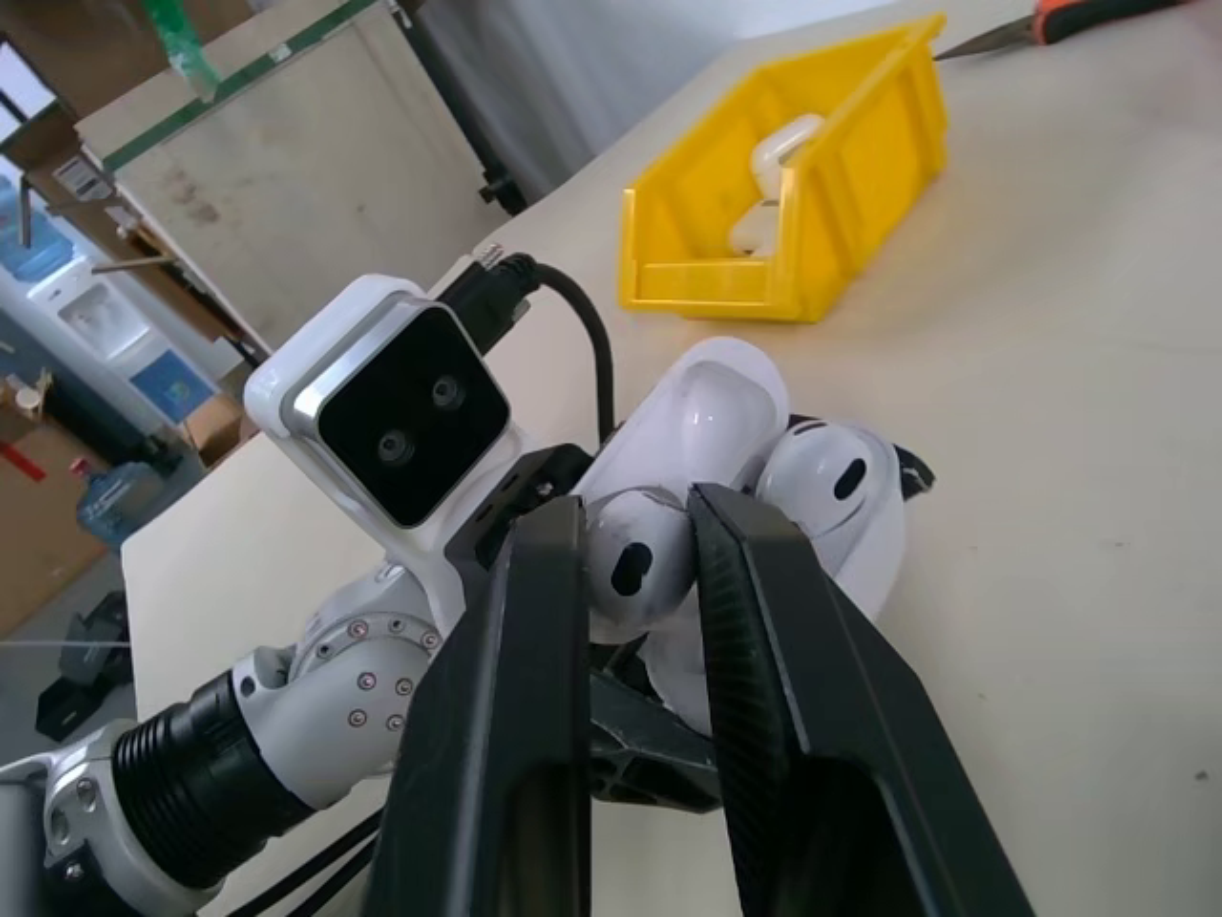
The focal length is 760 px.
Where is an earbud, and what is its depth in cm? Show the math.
Position in the image: (627, 572)
Endpoints: (637, 490), (644, 631)
Span in the image = √((644 − 637)² + (631 − 490)²) = 141 px
True span ≈ 1.8 cm
Distance from the camera = focal length × true span / span in the image = 760 × 1.8 / 141 = 9.7 cm
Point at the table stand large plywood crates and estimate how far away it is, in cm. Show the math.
Position in the image: (287, 172)
Endpoints: (176, 252), (436, 94)
Span in the image = √((436 − 176)² + (252 − 94)²) = 304 px
True span ≈ 43.8 cm
Distance from the camera = focal length × true span / span in the image = 760 × 43.8 / 304 = 109.5 cm
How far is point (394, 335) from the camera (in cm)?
16.8
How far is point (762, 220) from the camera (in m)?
0.436
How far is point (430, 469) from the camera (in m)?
0.180
